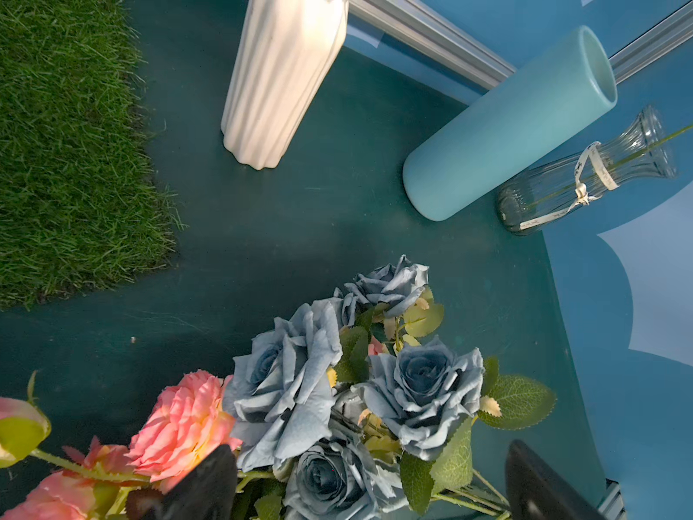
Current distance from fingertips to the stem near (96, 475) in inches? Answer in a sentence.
The gap from the gripper tips to the stem near (96, 475) is around 6.7 inches.
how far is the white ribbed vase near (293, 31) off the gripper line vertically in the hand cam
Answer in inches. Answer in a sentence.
Aligning the fingers with the white ribbed vase, as seen in the wrist camera, takes a vertical move of 5.1 inches up.
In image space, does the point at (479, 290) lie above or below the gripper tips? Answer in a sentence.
In the photo, the point at (479, 290) is above the gripper tips.
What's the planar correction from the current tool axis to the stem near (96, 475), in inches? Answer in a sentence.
To line the gripper up with the stem near (96, 475) in its own frame, it should move 5.9 inches left and 2.9 inches down.
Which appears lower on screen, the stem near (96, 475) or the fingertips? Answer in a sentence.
In the 2D image, the stem near (96, 475) appears lower than the fingertips.
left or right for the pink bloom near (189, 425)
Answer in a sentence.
The pink bloom near (189, 425) lies to the gripper's left.
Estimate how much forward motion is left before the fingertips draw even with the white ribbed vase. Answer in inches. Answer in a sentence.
The fingertips would come level with the white ribbed vase after a forward move of 5.4 inches.
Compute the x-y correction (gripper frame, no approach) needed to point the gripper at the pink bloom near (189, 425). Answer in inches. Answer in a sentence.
Aligning the claw with the pink bloom near (189, 425) in the gripper's frame takes 4.1 inches left and 2.2 inches down.
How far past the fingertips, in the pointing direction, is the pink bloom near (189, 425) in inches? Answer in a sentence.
The remaining forward travel before the fingers are even with the pink bloom near (189, 425) is 2.1 inches.
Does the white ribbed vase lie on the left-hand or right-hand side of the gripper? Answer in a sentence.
The lateral correction needed for the white ribbed vase is to the left.
